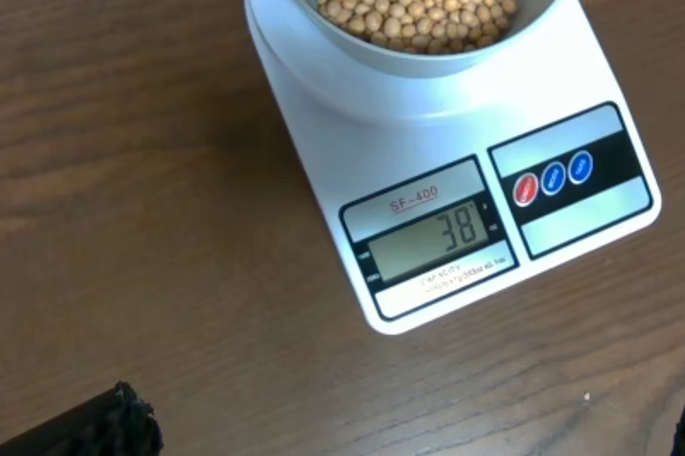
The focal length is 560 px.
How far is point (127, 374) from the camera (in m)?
0.247
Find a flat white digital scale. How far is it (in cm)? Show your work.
Position in the image: (316, 118)
Edges: (292, 139), (601, 52)
Apparent size = sqrt((601 - 292)^2 + (139 - 52)^2) = 321 px
Actual size: about 15.1 cm
Depth = focal length * actual size / apparent size = 560 * 15.1 / 321 = 26.3 cm
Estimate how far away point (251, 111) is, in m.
0.269
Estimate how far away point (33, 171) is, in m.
0.255
